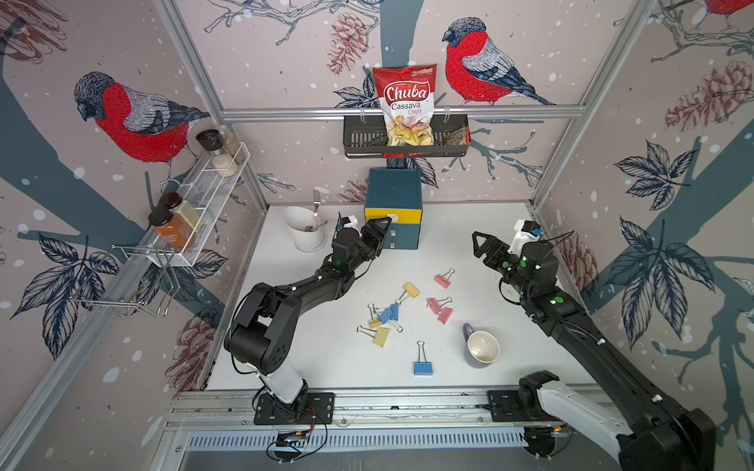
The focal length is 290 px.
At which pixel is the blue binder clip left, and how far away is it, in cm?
(388, 312), 90.5 cm
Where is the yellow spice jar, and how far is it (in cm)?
(183, 209), 67.6 cm
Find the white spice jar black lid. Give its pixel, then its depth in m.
(211, 141), 0.786 m
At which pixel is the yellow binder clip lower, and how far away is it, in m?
(381, 336), 0.859 m
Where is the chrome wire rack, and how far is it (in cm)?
(165, 311), 64.5 cm
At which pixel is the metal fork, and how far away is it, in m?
(317, 193), 1.034 m
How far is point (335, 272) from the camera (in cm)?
71.3
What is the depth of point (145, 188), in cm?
69.5
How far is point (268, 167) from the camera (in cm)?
114.3
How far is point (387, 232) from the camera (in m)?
0.794
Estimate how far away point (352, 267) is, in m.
0.745
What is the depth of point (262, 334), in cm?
48.0
